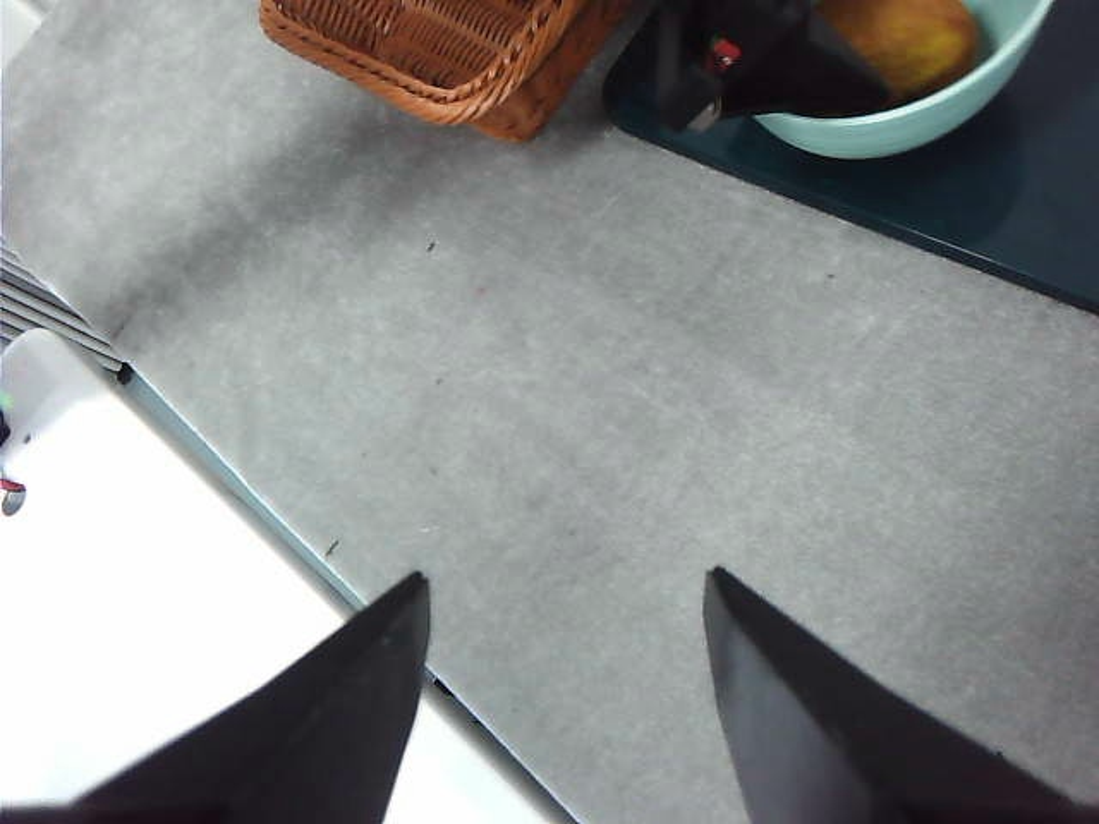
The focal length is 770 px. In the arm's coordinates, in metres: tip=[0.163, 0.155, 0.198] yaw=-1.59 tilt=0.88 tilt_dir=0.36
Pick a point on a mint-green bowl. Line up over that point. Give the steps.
Mint-green bowl: pixel (856, 138)
Going straight down, the gripper lands at: (767, 689)
Offset right in the picture ≈ 0.059 m
Offset up in the picture ≈ 0.185 m
Picture right, in the arm's axes = (cos(yaw), sin(yaw)) = (cos(-1.59), sin(-1.59)) = (-0.019, -1.000)
Picture up, in the arm's axes = (-sin(yaw), cos(yaw)) = (1.000, -0.019)
Move = offset right × picture right + offset up × picture up = 0.059 × (-0.019, -1.000) + 0.185 × (1.000, -0.019) = (0.184, -0.063) m
Goal = tip + move = (0.163, 0.155) + (0.184, -0.063) = (0.347, 0.092) m
Length of the move = √(0.184² + (-0.063)²) = 0.194 m
Already lined up (within 0.02 m)? 0.194 ≥ 0.02, so no
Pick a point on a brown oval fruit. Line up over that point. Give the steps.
Brown oval fruit: pixel (917, 42)
Going straight down, the gripper lands at: (767, 689)
Offset right in the picture ≈ 0.085 m
Offset up in the picture ≈ 0.216 m
Picture right, in the arm's axes = (cos(yaw), sin(yaw)) = (cos(-1.59), sin(-1.59)) = (-0.019, -1.000)
Picture up, in the arm's axes = (-sin(yaw), cos(yaw)) = (1.000, -0.019)
Move = offset right × picture right + offset up × picture up = 0.085 × (-0.019, -1.000) + 0.216 × (1.000, -0.019) = (0.214, -0.089) m
Goal = tip + move = (0.163, 0.155) + (0.214, -0.089) = (0.377, 0.066) m
Length of the move = √(0.214² + (-0.089)²) = 0.232 m
Already lined up (within 0.02 m)? 0.232 ≥ 0.02, so no
